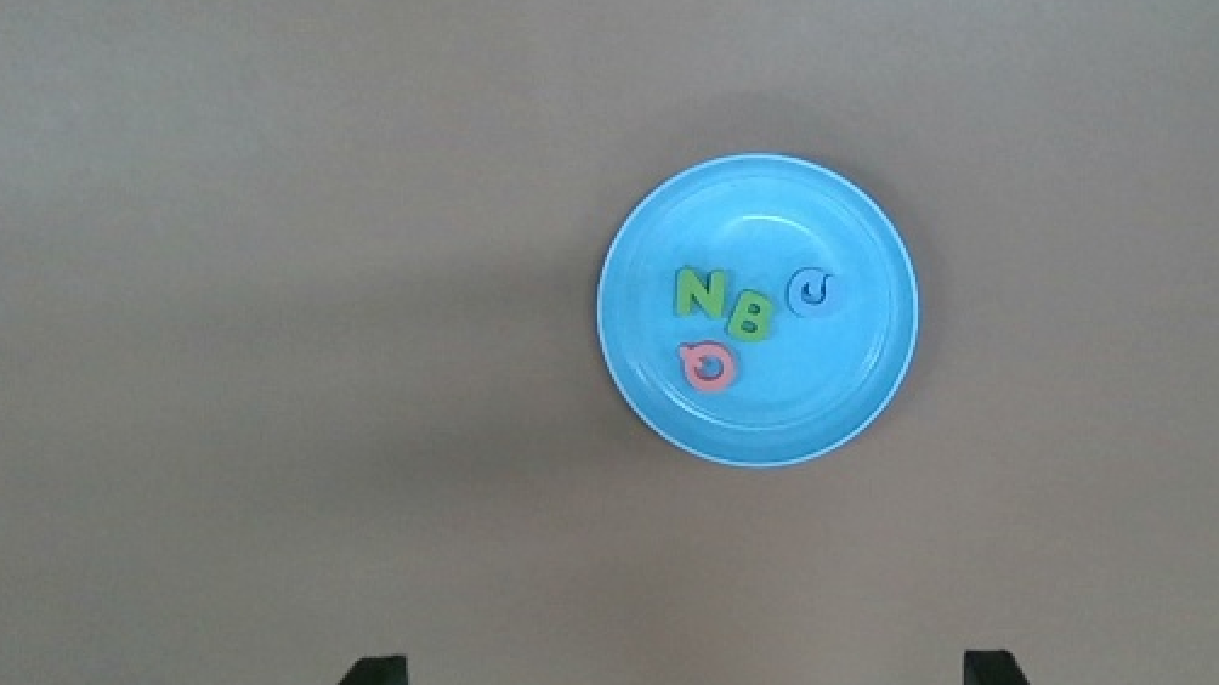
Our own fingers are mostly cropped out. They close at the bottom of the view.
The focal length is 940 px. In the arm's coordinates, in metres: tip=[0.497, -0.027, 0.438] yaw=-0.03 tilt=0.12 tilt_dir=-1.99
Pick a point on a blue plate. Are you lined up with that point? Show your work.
Blue plate: at (756, 292)
Spot straight below the gripper: (756, 263)
Offset right in the picture ≈ 0.001 m
Offset up in the picture ≈ -0.018 m
Picture right, in the arm's axes = (cos(yaw), sin(yaw)) = (cos(-0.03), sin(-0.03)) = (1.000, -0.030)
Picture up, in the arm's axes = (-sin(yaw), cos(yaw)) = (0.030, 1.000)
Move = offset right × picture right + offset up × picture up = 0.001 × (1.000, -0.030) + (-0.018) × (0.030, 1.000) = (0.000, -0.018) m
New position = tip + move = (0.497, -0.027) + (0.000, -0.018) = (0.497, -0.045) m
Distance to move = √(0.000² + (-0.018)²) = 0.018 m
Lined up (within 0.02 m)? 0.018 < 0.02, so yes
